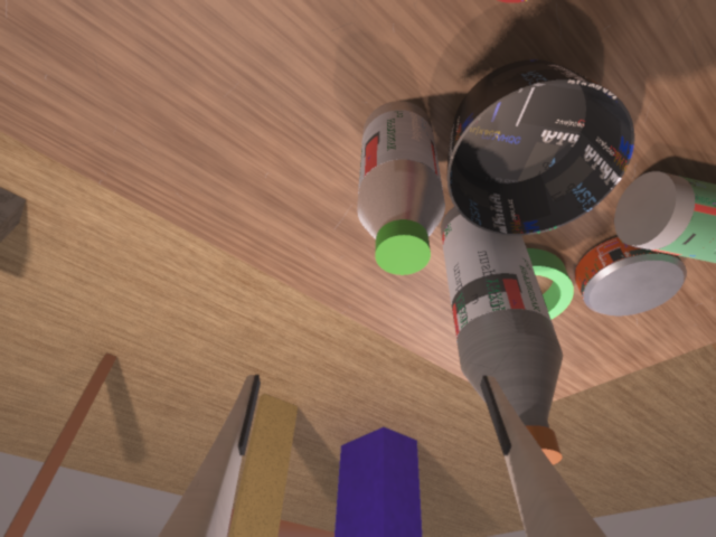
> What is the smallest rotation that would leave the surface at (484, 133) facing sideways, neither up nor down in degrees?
approx. 90 deg
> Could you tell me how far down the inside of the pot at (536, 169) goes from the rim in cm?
approx. 5.3 centimetres
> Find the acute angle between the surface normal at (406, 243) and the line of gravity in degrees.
approx. 0 deg
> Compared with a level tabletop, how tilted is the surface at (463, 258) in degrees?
approx. 90 deg
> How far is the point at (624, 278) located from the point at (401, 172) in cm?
approx. 26.0 centimetres
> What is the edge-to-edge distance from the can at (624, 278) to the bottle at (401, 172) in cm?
approx. 19.1 centimetres
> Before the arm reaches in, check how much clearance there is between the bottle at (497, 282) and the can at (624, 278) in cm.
approx. 7.7 centimetres
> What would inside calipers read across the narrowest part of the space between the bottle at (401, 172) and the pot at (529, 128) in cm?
approx. 0.5 centimetres
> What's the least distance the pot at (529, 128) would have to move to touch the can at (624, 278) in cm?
approx. 10.0 centimetres
